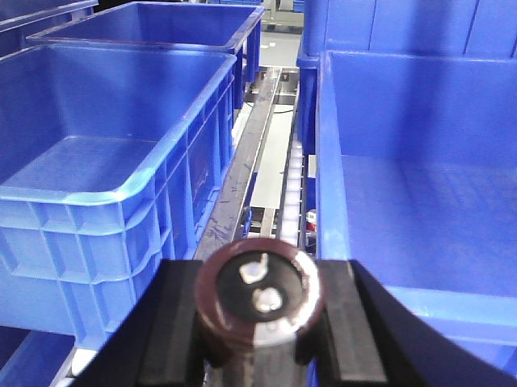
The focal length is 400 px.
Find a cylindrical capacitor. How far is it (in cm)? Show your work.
Location: (259, 292)
Edges: (199, 312), (321, 312)
Apparent size = 321 - 199 = 122 px
Physical size: about 2.6 cm
Distance = focal length * physical size / apparent size = 400 * 2.6 / 122 = 8.5 cm
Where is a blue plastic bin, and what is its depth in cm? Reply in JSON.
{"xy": [178, 26], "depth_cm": 96.1}
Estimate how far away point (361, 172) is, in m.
0.604
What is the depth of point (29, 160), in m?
0.600
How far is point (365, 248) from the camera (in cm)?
46.5
